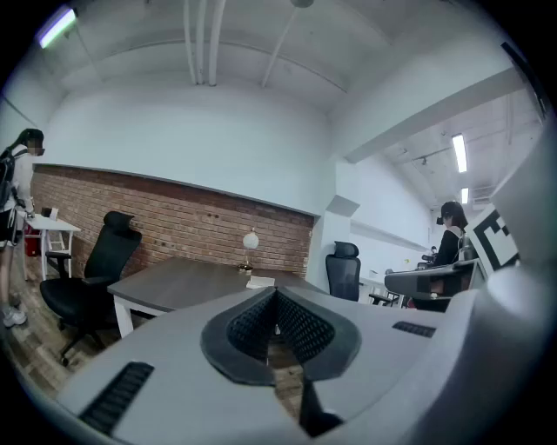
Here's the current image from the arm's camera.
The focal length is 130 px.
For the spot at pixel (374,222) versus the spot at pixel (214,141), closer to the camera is the spot at pixel (214,141).
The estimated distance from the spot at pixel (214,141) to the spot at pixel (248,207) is 732 millimetres.
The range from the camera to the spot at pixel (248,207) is 1281 millimetres.
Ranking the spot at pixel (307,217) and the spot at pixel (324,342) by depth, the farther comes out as the spot at pixel (307,217).
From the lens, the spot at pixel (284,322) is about 90 millimetres away.
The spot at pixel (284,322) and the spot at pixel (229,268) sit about 1140 millimetres from each other.
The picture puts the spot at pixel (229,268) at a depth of 1104 millimetres.
